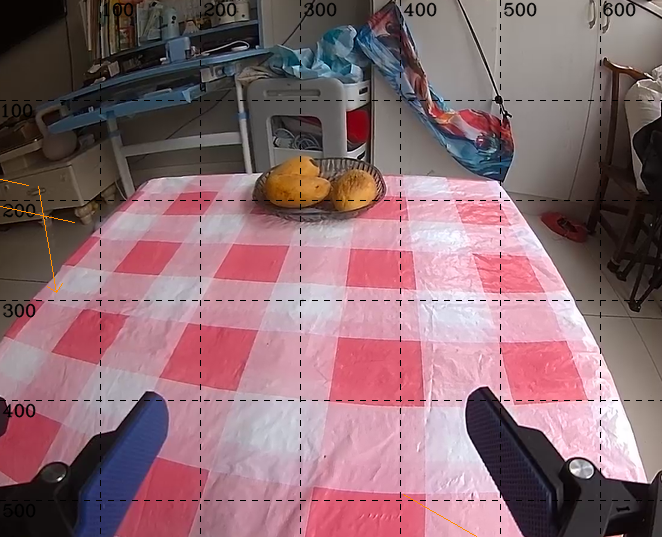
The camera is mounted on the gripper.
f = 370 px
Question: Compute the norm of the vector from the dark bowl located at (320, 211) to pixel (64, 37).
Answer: approximately 1.822 m

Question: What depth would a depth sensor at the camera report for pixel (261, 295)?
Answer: approximately 0.281 m

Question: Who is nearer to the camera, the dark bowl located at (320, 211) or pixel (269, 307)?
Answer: pixel (269, 307)

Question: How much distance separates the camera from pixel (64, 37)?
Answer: approximately 1.150 m

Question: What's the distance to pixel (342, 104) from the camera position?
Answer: approximately 1.034 m

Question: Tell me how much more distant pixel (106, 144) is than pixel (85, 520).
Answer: approximately 1.255 m

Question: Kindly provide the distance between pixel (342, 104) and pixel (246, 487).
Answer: approximately 1.068 m

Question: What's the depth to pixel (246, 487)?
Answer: approximately 0.157 m

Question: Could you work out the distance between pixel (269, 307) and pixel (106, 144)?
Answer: approximately 1.493 m

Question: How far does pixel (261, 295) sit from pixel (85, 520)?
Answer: approximately 0.233 m

